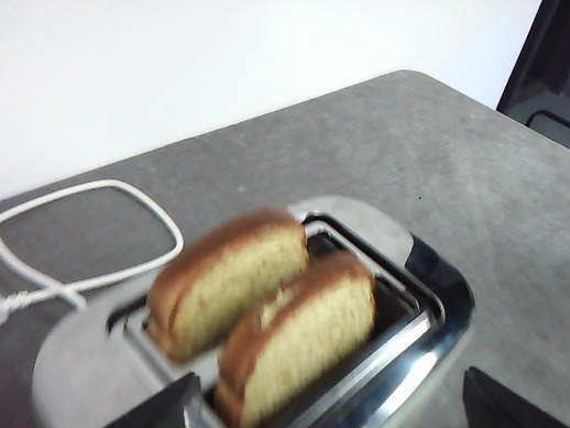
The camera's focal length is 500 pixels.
**Question:** What's the along-axis gap between the gripper tips and the bread at (219,278)? In cm, please.
**Answer:** 14.1

**Question:** To center the gripper on the bread at (219,278), go left or right?
**Answer:** left

